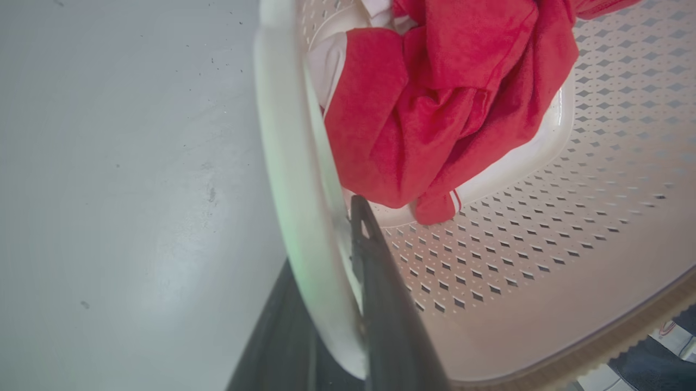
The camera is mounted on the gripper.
Question: Checking: how far is the point at <530, 217> from my camera right now?
Answer: Estimated at 0.269 m.

Question: Give me the range from the camera to the point at <116, 19>.
Answer: Looks like 0.306 m.

Question: What's the camera's distance to the point at <63, 76>?
Answer: The camera is 0.312 m from the point at <63, 76>.

Question: depth of the point at <80, 77>
Answer: 0.315 m or so.

Question: what is distance between the point at <522, 201> and the point at <56, 63>
Answer: Straight line: 0.578 m.

Question: camera to the point at <522, 201> distance pls
Answer: 0.290 m from the camera.

